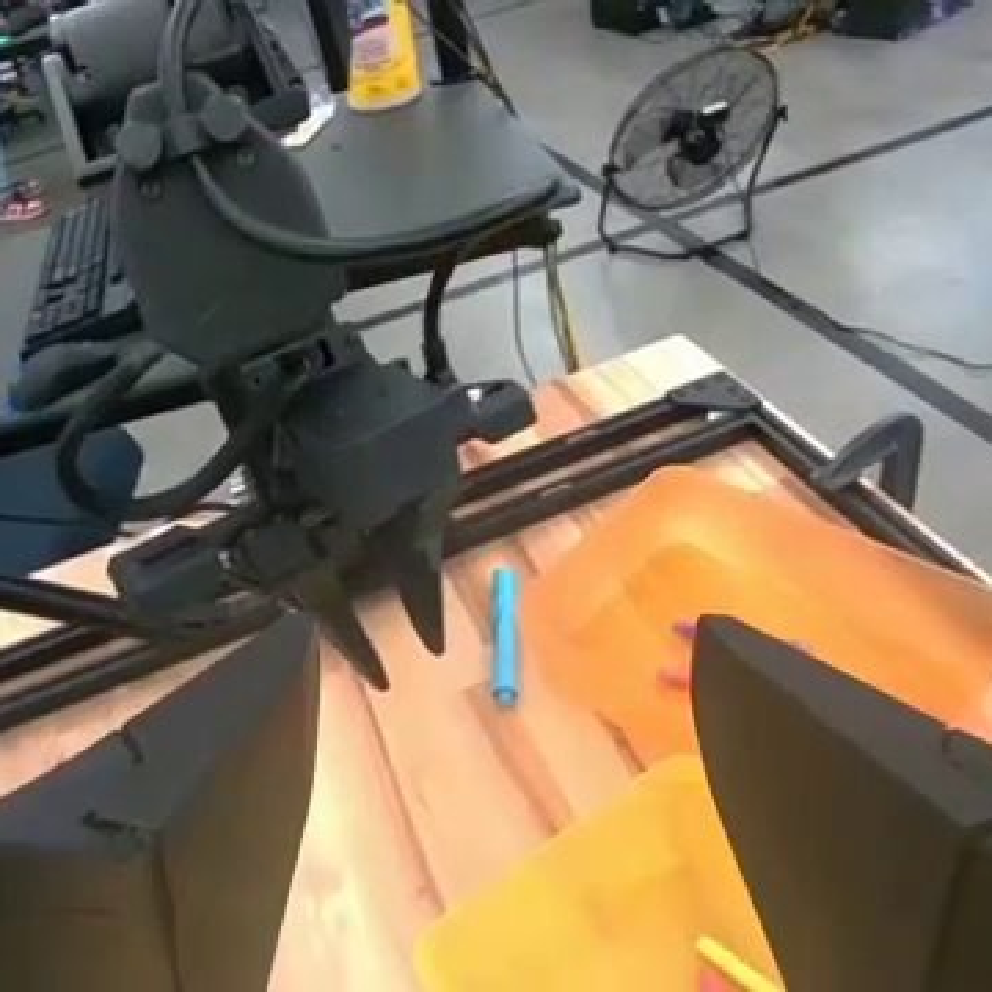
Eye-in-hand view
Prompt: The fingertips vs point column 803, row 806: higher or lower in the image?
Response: higher

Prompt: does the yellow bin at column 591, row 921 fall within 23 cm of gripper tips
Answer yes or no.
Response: no

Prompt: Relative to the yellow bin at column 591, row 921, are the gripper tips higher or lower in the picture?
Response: higher

